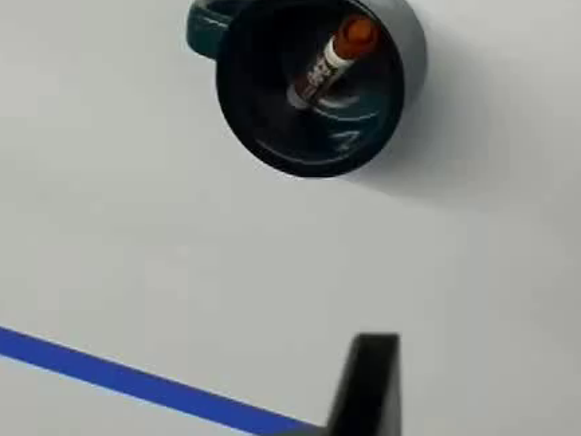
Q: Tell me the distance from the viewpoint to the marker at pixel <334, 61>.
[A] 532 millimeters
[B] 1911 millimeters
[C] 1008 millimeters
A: A
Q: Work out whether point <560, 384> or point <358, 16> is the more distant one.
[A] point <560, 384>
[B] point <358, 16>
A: A
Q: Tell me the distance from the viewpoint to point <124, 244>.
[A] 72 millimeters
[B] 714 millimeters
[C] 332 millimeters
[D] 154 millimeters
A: B
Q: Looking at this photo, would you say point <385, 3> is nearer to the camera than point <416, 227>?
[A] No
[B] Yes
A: B
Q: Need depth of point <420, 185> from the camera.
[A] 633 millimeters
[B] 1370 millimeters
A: A
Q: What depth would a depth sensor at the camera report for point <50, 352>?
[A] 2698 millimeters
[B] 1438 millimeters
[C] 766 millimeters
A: C
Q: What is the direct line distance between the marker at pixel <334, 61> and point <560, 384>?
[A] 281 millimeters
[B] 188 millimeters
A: A
